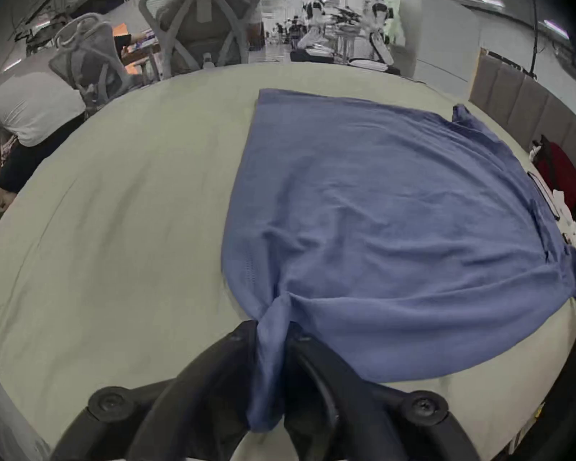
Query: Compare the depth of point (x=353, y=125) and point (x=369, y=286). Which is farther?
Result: point (x=353, y=125)
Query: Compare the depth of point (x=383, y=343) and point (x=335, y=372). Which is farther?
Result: point (x=383, y=343)
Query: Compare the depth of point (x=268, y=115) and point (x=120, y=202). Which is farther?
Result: point (x=268, y=115)
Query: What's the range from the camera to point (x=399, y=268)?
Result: about 147 millimeters
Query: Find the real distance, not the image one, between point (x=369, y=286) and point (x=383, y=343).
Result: about 43 millimeters
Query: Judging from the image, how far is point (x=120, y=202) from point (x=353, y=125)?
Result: about 321 millimeters
